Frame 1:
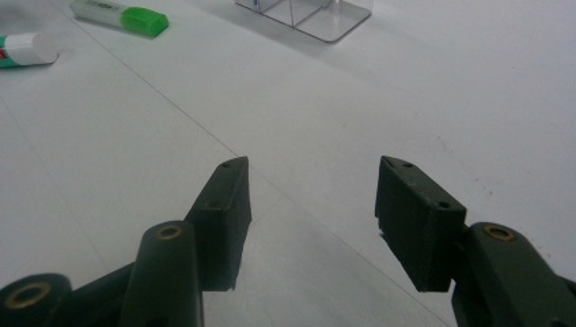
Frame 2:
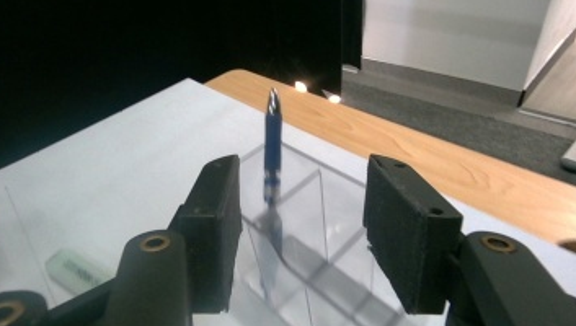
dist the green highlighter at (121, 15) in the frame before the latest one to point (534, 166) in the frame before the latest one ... 34.7 cm
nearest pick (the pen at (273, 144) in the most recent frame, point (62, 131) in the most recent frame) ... The pen at (273, 144) in the most recent frame
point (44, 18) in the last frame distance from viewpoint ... 93.3 cm
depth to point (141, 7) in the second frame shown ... 110.2 cm
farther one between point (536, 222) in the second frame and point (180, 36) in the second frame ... Point (180, 36) in the second frame
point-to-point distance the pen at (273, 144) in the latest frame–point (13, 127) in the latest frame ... 109.2 cm
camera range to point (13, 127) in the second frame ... 98.4 cm
